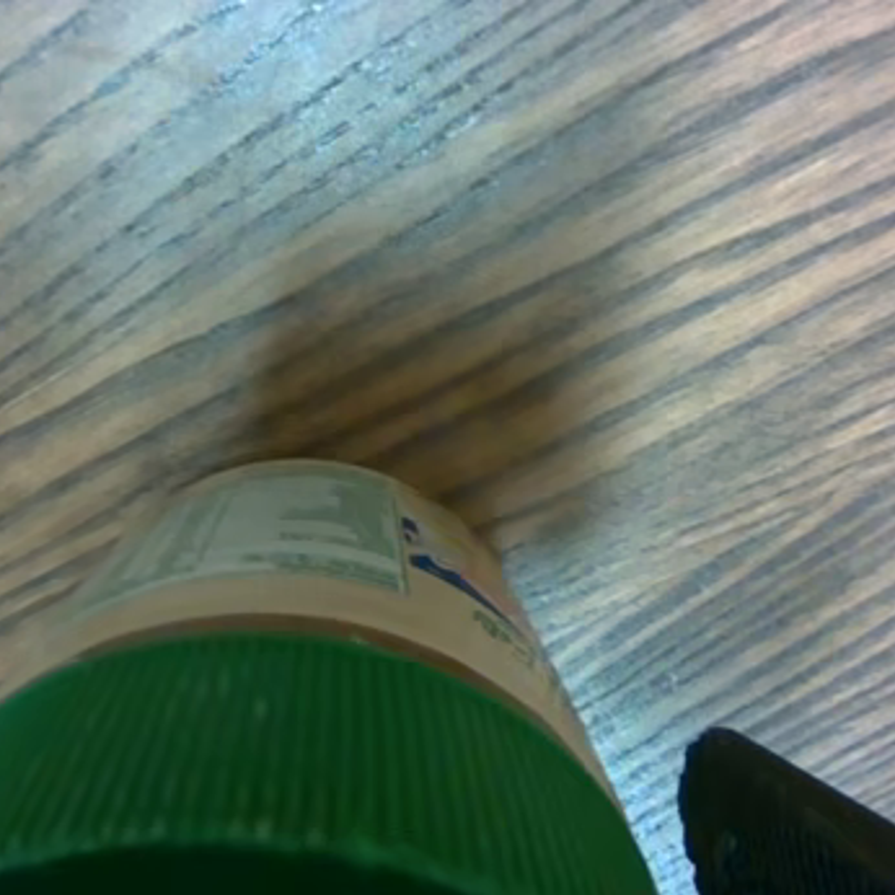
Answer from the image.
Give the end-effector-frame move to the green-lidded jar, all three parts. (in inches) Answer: 0.1 in to the left, 1.1 in up, 1.1 in back.
